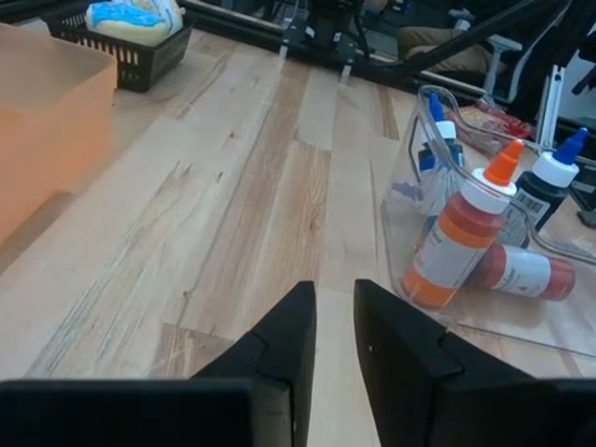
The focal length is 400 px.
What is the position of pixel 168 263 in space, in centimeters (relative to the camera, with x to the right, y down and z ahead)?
(-8.2, 2.6, 25.5)

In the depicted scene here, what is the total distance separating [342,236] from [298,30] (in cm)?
47.4

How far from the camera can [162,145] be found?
0.360 metres

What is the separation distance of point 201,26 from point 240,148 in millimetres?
379

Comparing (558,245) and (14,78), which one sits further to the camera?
(558,245)

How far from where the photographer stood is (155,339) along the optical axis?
0.212 metres

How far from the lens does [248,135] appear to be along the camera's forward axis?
416 mm

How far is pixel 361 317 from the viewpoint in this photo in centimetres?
9.4

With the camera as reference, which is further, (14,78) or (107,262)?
(14,78)

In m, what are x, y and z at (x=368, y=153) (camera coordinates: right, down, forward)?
(0.079, -0.079, 0.456)

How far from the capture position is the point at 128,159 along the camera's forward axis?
0.332 meters

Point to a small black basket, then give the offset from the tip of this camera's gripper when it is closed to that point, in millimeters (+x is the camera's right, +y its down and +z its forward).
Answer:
(155, 58), offset (-158, -189, 306)

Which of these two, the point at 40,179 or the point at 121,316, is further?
the point at 40,179

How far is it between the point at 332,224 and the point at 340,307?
0.291 feet

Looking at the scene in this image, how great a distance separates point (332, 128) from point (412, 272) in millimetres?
252

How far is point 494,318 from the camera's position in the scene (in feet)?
0.960

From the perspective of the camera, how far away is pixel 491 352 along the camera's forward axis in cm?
26.6

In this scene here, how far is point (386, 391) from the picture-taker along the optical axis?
3.05 inches
